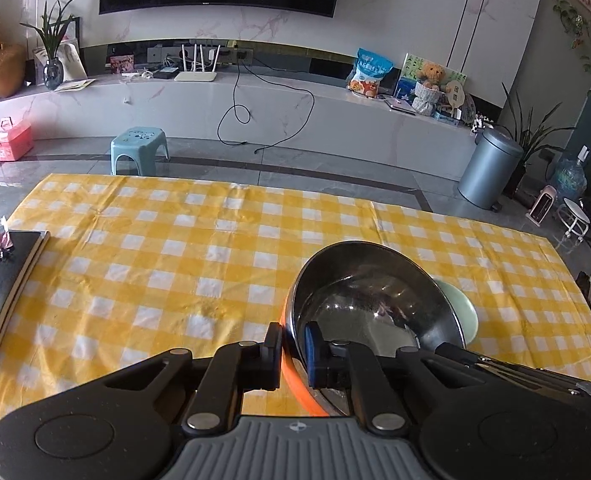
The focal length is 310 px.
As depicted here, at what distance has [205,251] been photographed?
1.324 feet

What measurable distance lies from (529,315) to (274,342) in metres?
0.504

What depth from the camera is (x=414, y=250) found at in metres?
0.476

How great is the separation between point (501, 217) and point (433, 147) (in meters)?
0.538

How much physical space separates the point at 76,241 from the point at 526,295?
73.7cm

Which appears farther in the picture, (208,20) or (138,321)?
(208,20)

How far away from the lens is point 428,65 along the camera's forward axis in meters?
1.388

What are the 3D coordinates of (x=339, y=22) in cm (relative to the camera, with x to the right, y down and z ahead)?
(22.1, -109.6, 130.2)

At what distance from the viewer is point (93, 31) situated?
120.9 centimetres

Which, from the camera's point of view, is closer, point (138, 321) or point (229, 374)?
point (229, 374)

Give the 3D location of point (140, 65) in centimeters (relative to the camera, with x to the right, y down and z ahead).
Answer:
(-85.7, -98.0, 140.0)

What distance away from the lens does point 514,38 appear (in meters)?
1.230

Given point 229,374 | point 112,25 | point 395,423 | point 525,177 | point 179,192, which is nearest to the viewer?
point 395,423

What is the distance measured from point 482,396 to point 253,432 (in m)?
0.055

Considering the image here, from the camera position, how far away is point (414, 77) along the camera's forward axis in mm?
1459

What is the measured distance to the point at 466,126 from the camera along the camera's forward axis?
1.521 m

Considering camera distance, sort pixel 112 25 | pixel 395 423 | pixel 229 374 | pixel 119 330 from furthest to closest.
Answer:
1. pixel 112 25
2. pixel 119 330
3. pixel 229 374
4. pixel 395 423

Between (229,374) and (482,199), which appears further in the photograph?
(482,199)

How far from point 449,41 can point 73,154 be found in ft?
6.765

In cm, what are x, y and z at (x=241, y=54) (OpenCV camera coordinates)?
(-27.7, -96.1, 141.5)

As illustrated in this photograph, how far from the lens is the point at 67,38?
1150mm

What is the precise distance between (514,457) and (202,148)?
154.1 centimetres

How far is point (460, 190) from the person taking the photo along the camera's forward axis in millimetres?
1556
